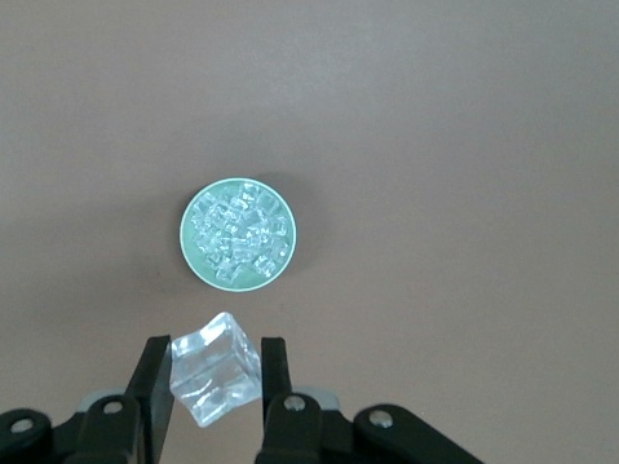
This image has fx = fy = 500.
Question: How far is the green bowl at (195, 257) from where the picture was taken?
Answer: About 59.1 centimeters

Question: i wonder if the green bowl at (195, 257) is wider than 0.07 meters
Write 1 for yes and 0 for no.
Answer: 1

